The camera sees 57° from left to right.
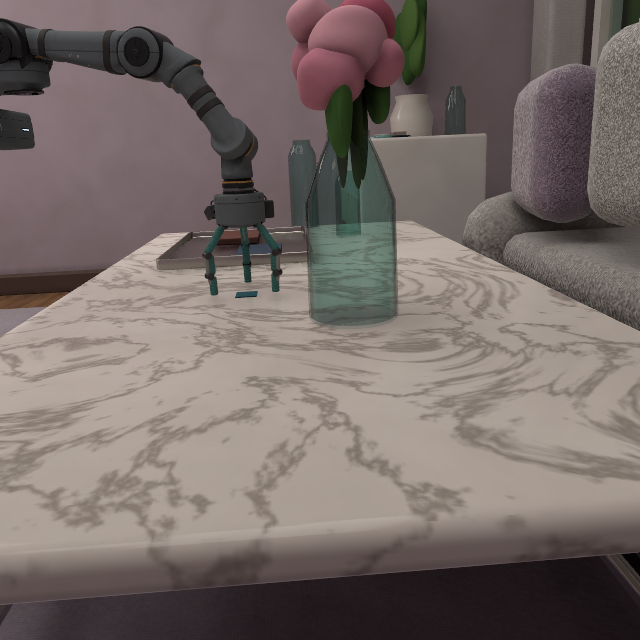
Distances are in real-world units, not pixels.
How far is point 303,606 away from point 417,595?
198 mm

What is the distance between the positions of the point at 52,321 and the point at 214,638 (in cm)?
62.5

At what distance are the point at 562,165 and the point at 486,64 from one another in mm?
2532

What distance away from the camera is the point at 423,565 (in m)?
0.456

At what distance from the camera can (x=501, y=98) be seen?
364.8 centimetres

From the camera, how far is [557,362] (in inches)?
30.20

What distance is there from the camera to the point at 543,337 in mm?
870

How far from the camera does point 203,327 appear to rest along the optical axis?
1.006 metres

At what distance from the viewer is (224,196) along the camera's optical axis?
3.722 feet

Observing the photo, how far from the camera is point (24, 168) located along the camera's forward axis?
3.581 meters

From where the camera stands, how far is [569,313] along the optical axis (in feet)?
3.236

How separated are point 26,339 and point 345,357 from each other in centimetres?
55.4

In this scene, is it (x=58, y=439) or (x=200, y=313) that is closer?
(x=58, y=439)

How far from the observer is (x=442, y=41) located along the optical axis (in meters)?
3.538

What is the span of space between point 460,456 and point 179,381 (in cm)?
38.6

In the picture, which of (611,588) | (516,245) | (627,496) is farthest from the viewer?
(516,245)

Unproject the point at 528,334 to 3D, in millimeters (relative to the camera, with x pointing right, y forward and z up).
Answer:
(316, 887, -22)

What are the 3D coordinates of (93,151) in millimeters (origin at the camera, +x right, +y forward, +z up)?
(-1386, 3580, 1031)

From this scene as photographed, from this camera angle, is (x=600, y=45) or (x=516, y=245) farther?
(x=600, y=45)

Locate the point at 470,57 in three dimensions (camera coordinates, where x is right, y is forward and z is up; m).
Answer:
(0.919, 3.573, 1.603)

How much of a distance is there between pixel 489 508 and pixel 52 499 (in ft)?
1.207

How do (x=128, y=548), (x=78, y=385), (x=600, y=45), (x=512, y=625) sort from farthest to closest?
(x=600, y=45)
(x=512, y=625)
(x=78, y=385)
(x=128, y=548)

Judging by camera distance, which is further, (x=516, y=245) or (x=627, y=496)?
(x=516, y=245)
